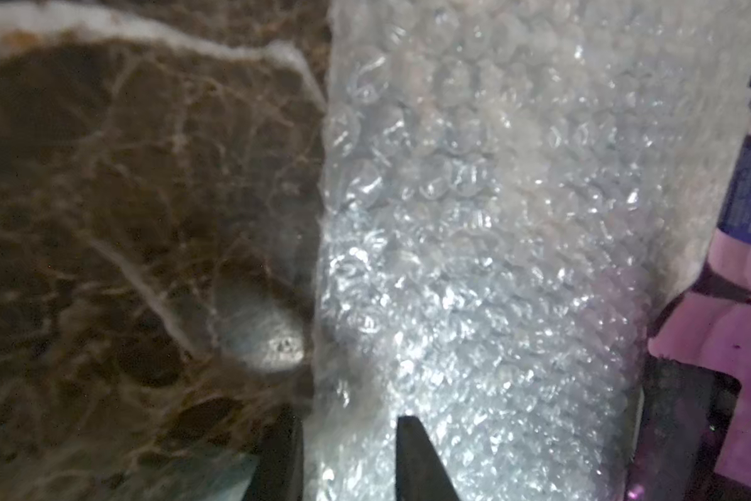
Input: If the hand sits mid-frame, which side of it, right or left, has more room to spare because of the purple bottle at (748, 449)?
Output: Left.
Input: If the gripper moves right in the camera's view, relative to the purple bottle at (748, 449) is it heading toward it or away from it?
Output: Toward it.
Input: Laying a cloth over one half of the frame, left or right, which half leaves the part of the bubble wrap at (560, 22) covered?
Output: Right.
